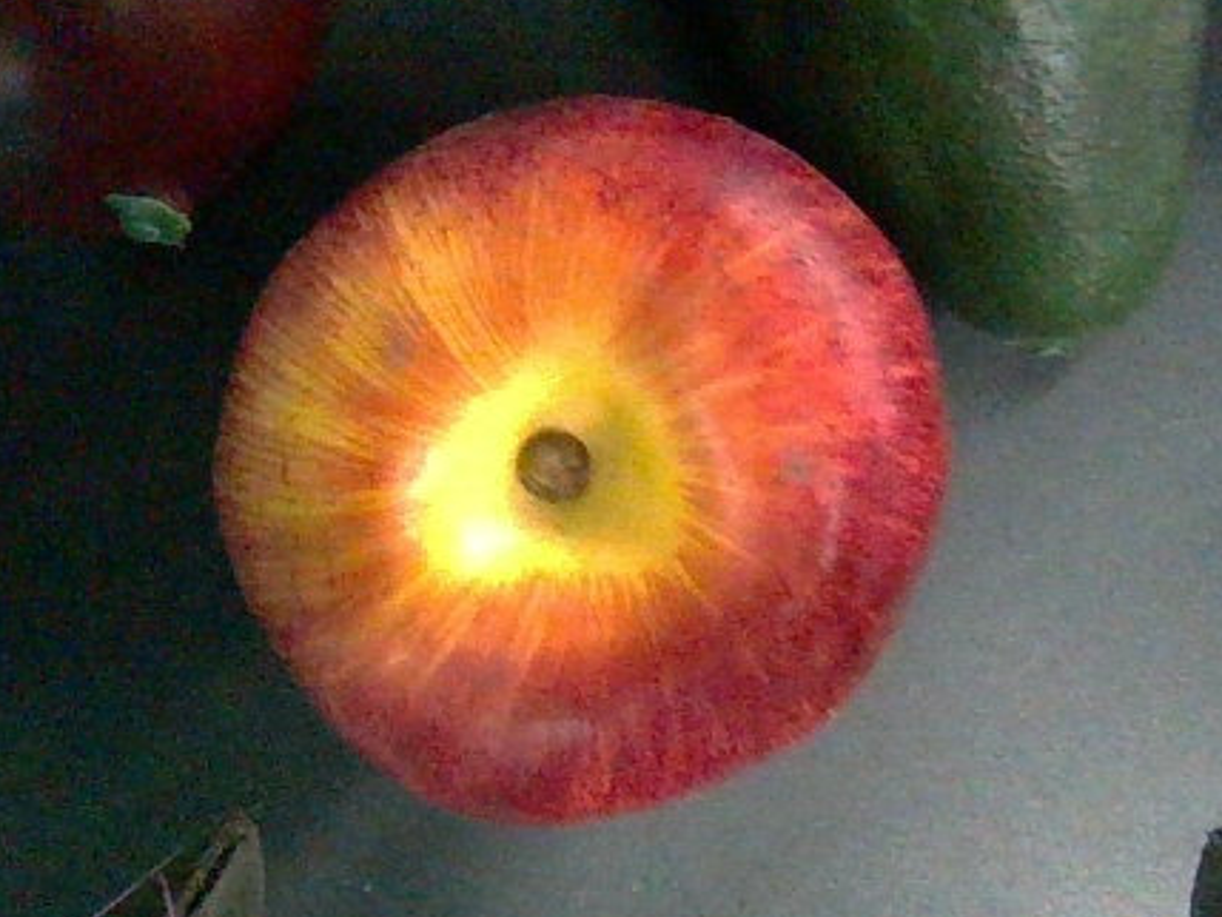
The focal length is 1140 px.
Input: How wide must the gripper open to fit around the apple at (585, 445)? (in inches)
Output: 2.8 inches
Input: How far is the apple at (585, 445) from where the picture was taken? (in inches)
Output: 4.2 inches
